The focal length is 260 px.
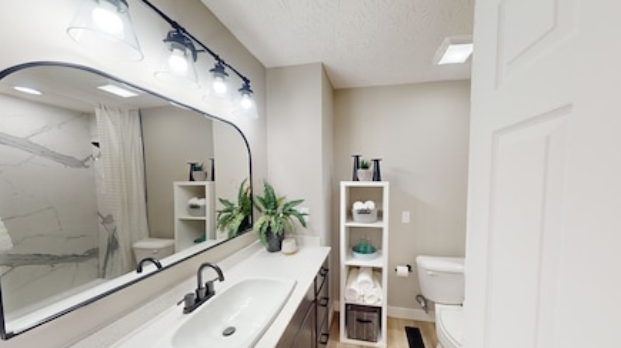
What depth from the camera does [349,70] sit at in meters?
2.00

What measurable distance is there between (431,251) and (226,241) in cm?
167

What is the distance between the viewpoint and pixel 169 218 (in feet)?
4.01

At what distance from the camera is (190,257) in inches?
51.3

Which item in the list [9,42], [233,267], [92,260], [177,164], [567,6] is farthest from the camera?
[233,267]

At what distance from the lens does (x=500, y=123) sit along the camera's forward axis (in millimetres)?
548

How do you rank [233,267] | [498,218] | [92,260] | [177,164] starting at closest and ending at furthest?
[498,218]
[92,260]
[177,164]
[233,267]

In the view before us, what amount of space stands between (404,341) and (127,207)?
204 centimetres

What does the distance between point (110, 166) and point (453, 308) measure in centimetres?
204

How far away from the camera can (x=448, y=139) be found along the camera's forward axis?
207 centimetres

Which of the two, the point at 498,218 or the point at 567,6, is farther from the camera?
the point at 498,218

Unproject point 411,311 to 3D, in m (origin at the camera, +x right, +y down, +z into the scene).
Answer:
(0.96, 1.27, 2.16)

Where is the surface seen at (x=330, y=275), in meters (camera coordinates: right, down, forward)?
(0.22, 0.92, 2.22)

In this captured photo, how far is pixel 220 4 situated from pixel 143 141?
793 millimetres

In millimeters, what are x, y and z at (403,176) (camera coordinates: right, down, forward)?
(858, 32, 2166)

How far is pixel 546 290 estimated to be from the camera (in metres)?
0.39

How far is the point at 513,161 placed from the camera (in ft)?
1.62

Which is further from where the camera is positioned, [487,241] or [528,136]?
[487,241]

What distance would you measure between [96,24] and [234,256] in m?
1.23

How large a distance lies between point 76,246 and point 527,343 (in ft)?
4.03

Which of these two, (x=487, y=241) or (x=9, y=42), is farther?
(x=9, y=42)

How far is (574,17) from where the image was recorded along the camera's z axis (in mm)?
360

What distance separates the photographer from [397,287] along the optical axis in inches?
86.7
